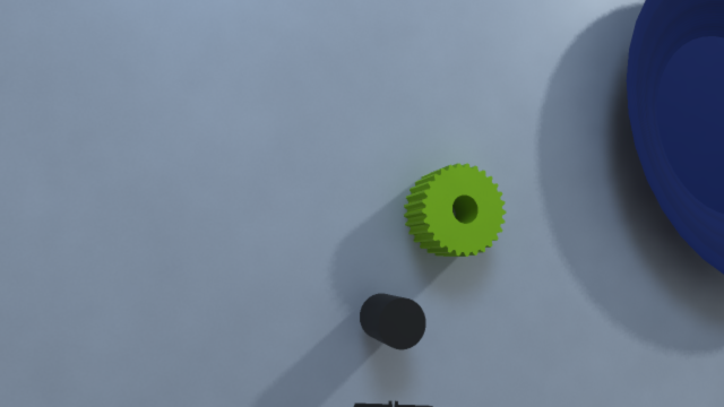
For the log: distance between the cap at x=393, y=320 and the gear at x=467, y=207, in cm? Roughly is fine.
6

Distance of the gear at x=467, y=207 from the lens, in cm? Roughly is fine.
19

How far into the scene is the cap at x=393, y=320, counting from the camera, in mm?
166

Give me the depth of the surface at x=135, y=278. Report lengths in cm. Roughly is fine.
16

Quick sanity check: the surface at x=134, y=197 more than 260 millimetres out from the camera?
nope

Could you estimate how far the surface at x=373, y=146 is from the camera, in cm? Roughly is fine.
20

